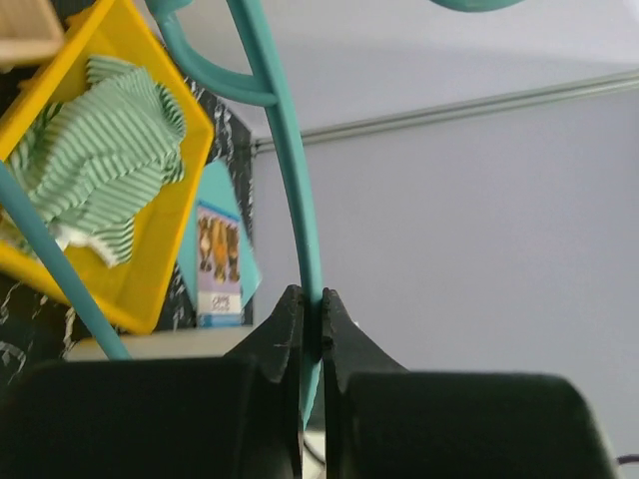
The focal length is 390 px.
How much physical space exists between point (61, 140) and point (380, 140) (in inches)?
28.99

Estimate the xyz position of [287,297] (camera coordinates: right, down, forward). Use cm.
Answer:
(-1.1, 1.8, 12.8)

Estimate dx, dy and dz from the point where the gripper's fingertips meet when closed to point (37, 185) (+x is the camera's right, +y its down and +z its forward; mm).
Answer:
(-266, -74, 215)

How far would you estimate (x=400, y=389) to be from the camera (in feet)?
0.108

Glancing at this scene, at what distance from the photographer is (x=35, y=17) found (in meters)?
0.392

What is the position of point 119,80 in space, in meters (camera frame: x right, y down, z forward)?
(-0.224, -0.181, 0.427)

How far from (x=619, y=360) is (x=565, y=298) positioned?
0.475 ft

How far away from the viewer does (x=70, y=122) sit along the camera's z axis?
0.383 m

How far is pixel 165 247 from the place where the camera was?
53.5 cm

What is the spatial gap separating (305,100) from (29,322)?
2.220 ft

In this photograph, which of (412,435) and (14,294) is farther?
(14,294)

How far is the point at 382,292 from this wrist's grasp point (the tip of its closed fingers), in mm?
769

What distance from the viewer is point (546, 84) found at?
847 mm

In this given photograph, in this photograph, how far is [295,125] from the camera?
0.107 meters

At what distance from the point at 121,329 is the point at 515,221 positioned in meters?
0.791

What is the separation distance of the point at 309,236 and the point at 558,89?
96.5 cm

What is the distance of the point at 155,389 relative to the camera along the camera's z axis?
0.033m

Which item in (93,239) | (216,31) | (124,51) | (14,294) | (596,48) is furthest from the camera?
(596,48)

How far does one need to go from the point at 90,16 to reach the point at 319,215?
0.629 m

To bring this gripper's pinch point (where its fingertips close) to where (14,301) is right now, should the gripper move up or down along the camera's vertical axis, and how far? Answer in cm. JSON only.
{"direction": "down", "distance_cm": 3.9}

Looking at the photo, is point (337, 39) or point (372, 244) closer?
point (337, 39)

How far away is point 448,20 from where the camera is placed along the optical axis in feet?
2.134

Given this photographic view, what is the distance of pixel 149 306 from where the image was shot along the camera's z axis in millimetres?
485

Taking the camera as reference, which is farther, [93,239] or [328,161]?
[328,161]

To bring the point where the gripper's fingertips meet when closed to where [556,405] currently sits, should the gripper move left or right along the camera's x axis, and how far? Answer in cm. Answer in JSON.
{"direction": "right", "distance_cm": 2.2}

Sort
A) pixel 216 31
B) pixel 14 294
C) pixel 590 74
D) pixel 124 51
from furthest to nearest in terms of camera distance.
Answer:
pixel 590 74, pixel 216 31, pixel 124 51, pixel 14 294

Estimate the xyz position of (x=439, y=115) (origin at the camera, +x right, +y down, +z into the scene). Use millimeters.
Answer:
(282, -304, 921)
